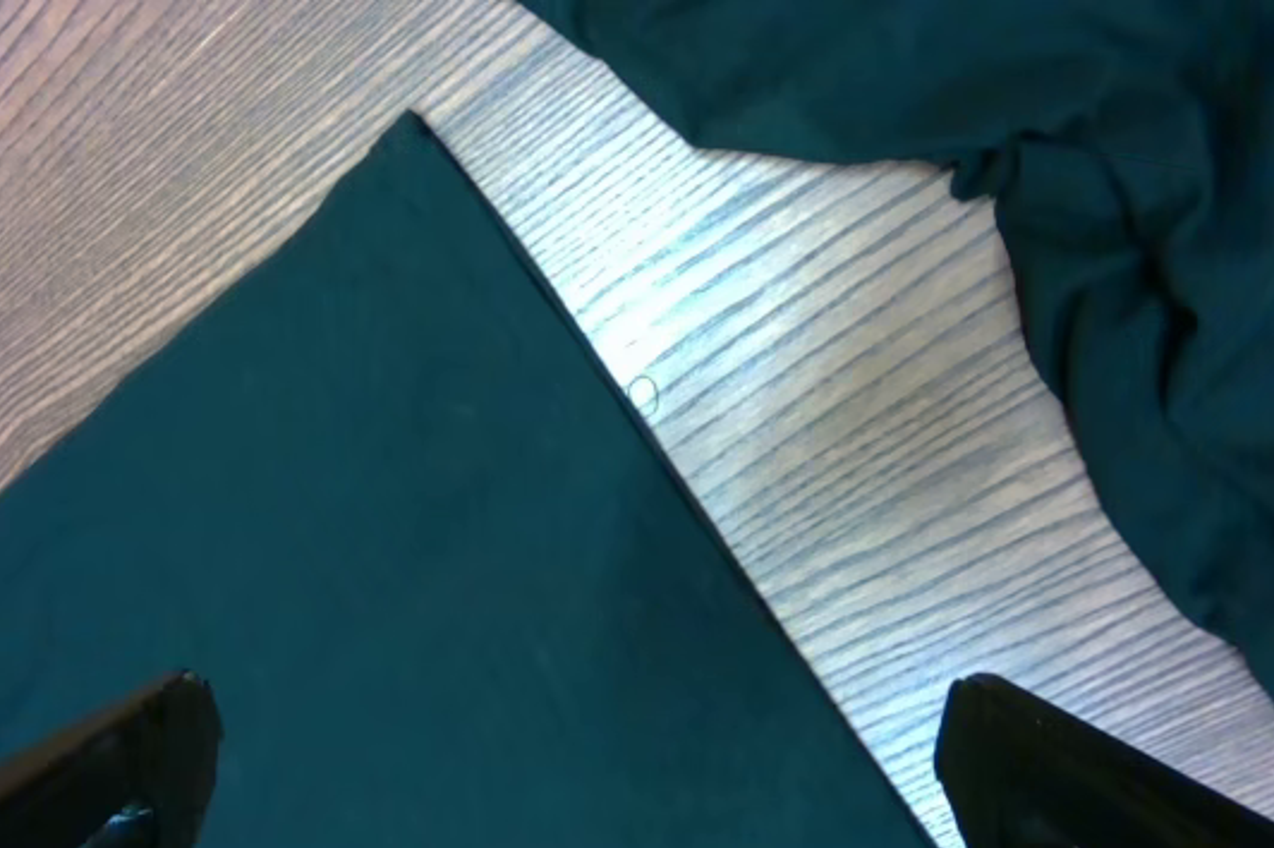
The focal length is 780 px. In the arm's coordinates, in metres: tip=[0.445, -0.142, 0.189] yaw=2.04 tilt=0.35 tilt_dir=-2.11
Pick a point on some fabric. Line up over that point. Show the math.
Fabric: pixel (1141, 116)
Spot straight below the gripper: (680, 456)
Error right in the image ≈ 0.130 m
Error up in the image ≈ 0.108 m
Image right, in the arm's axes = (cos(yaw), sin(yaw)) = (cos(2.04), sin(2.04)) = (-0.452, 0.892)
Image up, in the arm's axes = (-sin(yaw), cos(yaw)) = (-0.892, -0.452)
Move = error right * image right + error up * image up = 0.130 * (-0.452, 0.892) + 0.108 * (-0.892, -0.452) = (-0.155, 0.067) m
Target = tip + move = (0.445, -0.142) + (-0.155, 0.067) = (0.290, -0.075) m
Distance to move = sqrt((-0.155)^2 + 0.067^2) = 0.169 m
Lined up already (within 0.02 m)? 0.169 >= 0.02, so no
